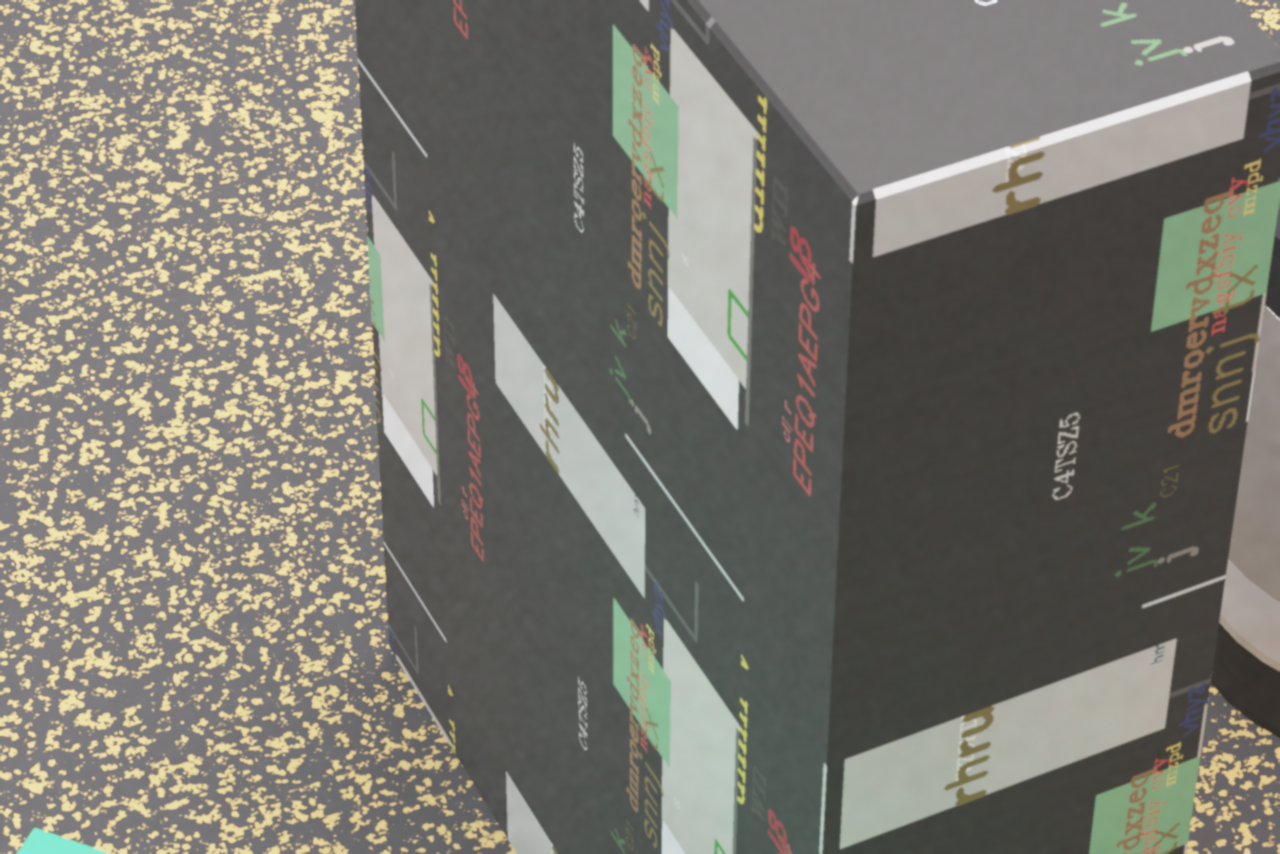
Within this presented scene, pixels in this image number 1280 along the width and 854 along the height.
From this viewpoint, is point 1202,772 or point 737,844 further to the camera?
point 1202,772

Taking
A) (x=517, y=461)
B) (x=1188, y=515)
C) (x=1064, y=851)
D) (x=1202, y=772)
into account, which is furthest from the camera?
(x=1202, y=772)

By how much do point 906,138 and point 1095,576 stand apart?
0.082 metres

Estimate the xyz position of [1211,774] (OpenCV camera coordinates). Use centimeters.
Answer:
(9.5, 5.8, 68.6)

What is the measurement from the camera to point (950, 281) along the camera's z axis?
0.478 metres

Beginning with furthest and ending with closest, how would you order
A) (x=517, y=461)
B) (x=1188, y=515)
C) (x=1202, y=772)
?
(x=1202, y=772) > (x=517, y=461) > (x=1188, y=515)

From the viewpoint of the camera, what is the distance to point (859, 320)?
47.5 cm

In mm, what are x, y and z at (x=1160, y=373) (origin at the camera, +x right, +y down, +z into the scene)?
(64, -7, 506)

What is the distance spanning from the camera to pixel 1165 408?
511 millimetres

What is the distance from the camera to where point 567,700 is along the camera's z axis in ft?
2.034

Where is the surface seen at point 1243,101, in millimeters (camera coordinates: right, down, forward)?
(71, -38, 481)

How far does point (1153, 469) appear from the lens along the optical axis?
51.7 centimetres

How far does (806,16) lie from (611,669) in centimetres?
13.9

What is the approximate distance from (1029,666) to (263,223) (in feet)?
0.966

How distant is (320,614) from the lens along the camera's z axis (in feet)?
2.337

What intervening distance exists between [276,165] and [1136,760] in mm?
299

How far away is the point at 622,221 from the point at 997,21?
0.069m

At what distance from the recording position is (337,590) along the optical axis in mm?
717

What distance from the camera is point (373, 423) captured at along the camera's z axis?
748 mm

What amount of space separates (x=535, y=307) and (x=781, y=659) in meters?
0.075

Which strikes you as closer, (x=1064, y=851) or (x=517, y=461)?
(x=1064, y=851)

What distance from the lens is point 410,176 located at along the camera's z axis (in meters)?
0.613

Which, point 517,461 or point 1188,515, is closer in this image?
point 1188,515
